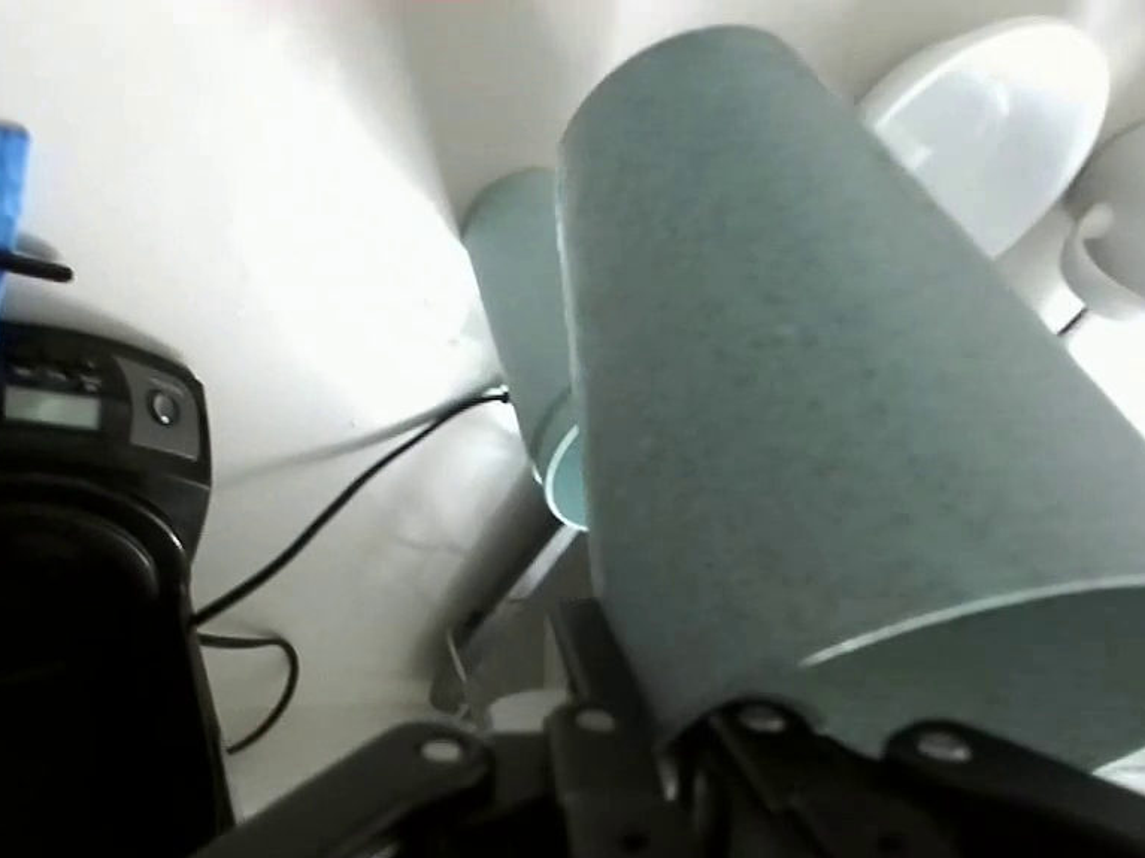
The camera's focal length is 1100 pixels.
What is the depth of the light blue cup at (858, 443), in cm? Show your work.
True size: about 7.0 cm
Opposite edges: (623, 649), (1021, 302)
Apparent size = sqrt((1021 - 623)^2 + (649 - 302)^2) = 528 px
Depth = focal length * true size / apparent size = 1100 * 7.0 / 528 = 14.6 cm
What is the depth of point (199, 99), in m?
0.390
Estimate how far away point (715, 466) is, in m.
0.139
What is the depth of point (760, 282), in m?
0.151
